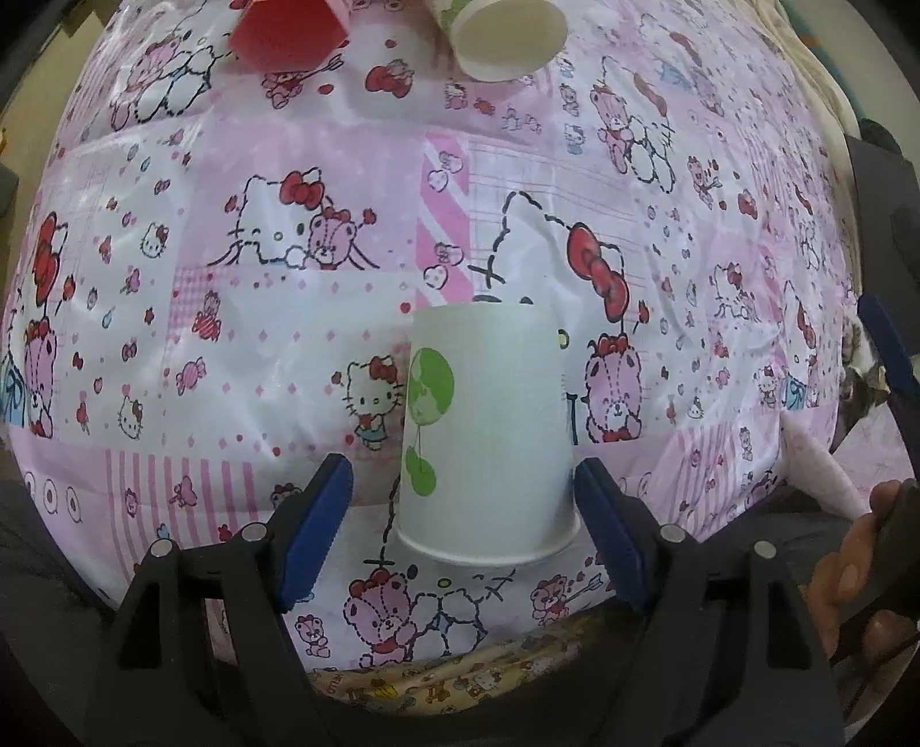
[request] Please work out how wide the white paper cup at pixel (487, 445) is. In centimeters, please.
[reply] Somewhere near 5.6cm.
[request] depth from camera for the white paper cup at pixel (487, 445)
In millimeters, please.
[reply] 105mm.
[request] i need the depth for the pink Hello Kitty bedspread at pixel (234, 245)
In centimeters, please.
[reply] About 13.0cm.
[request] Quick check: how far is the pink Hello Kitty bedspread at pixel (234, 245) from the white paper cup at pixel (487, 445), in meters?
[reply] It comes to 0.138m.
